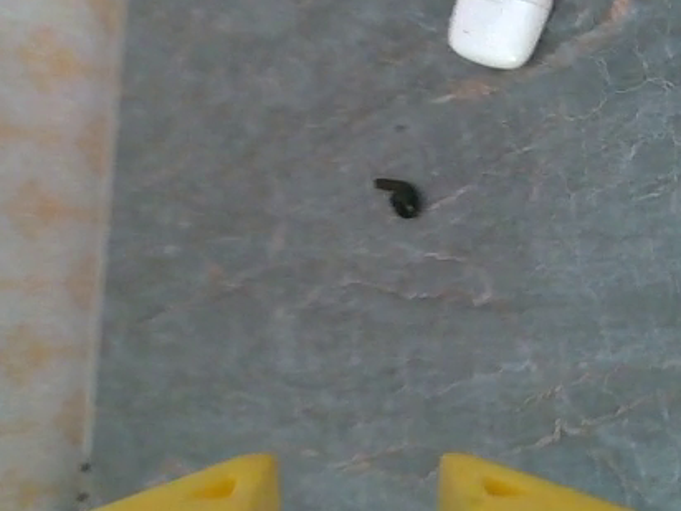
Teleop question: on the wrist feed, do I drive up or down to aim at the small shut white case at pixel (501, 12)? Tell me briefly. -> Direction: up.
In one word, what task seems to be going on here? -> Picking
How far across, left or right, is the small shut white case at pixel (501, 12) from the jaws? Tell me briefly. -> Probably 6.4 cm right.
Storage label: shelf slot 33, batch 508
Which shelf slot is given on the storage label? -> Slot 33
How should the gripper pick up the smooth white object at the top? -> Close the jaws gently on its sides so it doesn't slip or get scratched.
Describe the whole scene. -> The view looks down on a grey, marble-like surface with pale and brownish veins, and a cream and orange patterned strip runs along the left. A small dark curled object lies near the middle, and a rounded white object is partly cut off at the top. Two yellow gripper fingers reach in from the bottom edge.
